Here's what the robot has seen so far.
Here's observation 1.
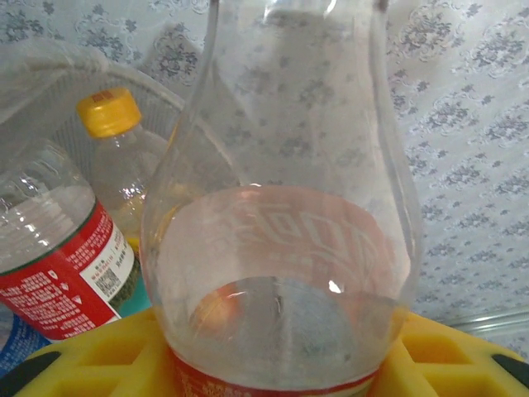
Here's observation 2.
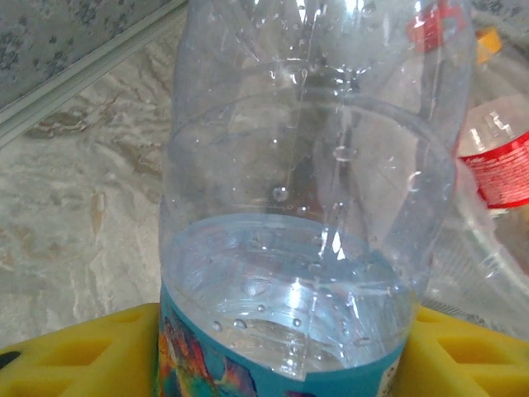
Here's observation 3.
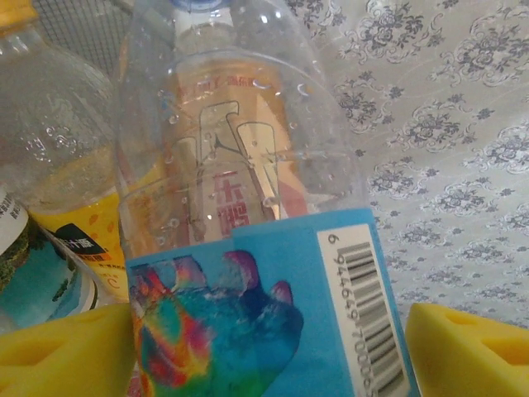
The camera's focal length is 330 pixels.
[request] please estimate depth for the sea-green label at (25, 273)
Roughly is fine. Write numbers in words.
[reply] Twelve centimetres.
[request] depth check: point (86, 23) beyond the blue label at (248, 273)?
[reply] Yes.
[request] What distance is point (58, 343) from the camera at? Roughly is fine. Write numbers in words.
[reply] Seven centimetres.
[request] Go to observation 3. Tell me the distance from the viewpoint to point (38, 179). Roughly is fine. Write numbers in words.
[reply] Twelve centimetres.
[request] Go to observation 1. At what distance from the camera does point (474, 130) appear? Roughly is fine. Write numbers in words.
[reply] Forty-three centimetres.
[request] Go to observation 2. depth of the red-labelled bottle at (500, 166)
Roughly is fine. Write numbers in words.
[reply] Nineteen centimetres.
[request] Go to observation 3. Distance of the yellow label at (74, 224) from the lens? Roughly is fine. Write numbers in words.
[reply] Thirteen centimetres.
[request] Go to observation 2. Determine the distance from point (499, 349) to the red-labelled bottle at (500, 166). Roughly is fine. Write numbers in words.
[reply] Sixteen centimetres.
